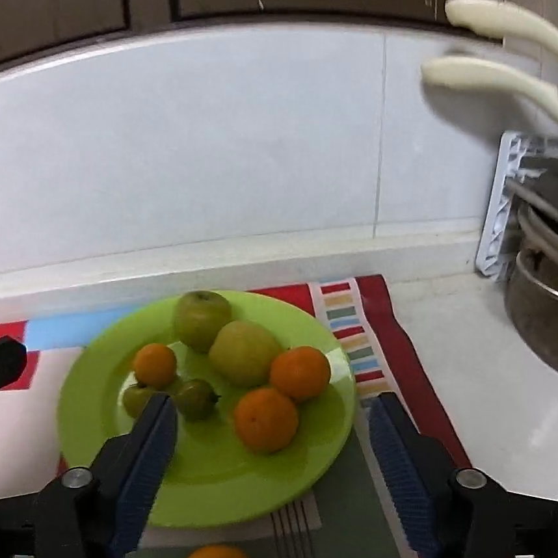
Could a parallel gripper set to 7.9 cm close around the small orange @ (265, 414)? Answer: Yes
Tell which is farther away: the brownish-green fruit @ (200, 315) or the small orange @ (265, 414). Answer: The brownish-green fruit
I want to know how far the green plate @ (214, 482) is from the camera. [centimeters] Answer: 22.6 cm
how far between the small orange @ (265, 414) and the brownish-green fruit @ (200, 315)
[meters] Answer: 0.103 m
